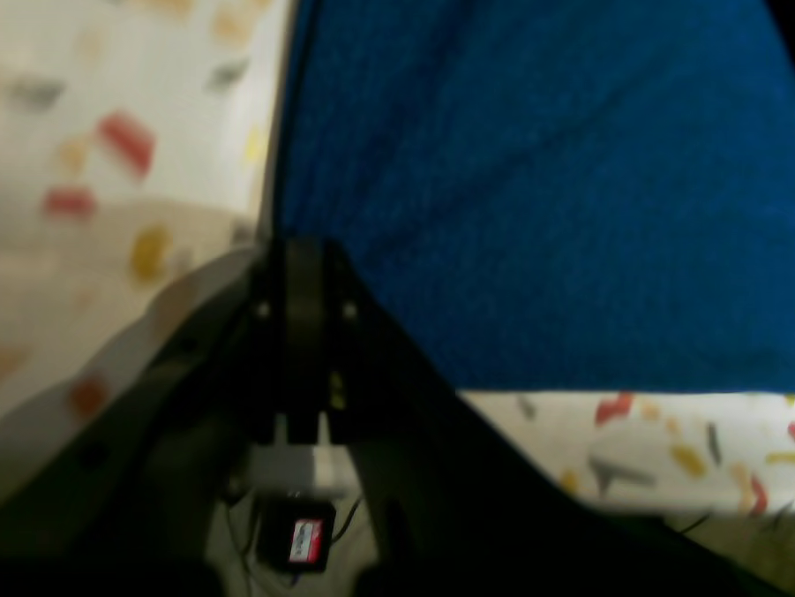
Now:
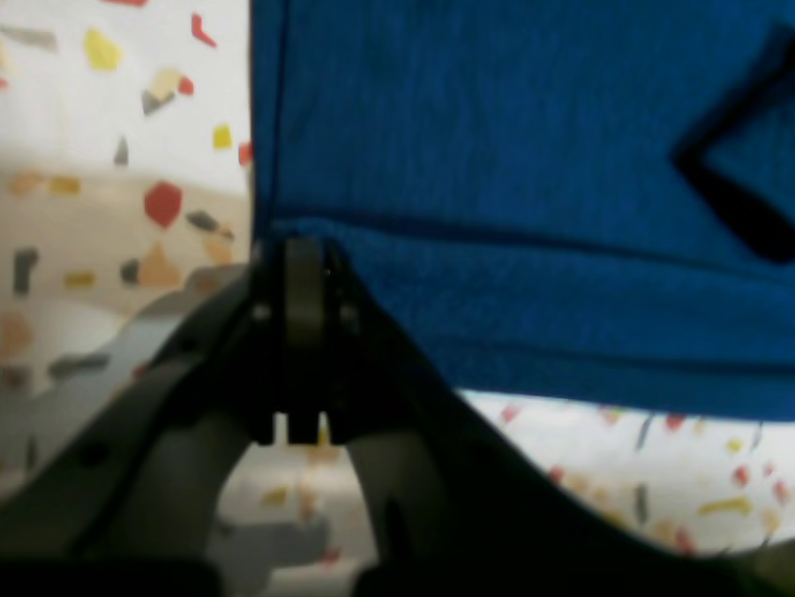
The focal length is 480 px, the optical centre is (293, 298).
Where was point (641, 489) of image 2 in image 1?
[711, 427]
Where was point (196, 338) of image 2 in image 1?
on the gripper
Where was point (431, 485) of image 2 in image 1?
on the gripper
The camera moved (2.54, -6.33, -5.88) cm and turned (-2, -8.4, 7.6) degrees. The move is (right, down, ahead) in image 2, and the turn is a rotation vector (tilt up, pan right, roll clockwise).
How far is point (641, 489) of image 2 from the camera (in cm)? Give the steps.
Same point in image 1: (711, 427)
Lens distortion: small
Without the rotation = (711, 427) rotated by (2, 8.4, -7.6) degrees = (865, 359)
Parallax in x = 865 - 641 = 224 px
Pixels from centre = 865 - 293 = 572 px
Depth = (focal length * move right - pixels from centre * move ahead) / parallax = (480 * 2.54 - 572 * (-5.88)) / 224 = (1219.2 - (-3363.36)) / 224 = 4582.56 / 224 = 20.5 cm
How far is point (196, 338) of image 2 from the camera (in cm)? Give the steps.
Same point in image 1: it moves with the camera, so can't triangulate
Depth: about 8.7 cm
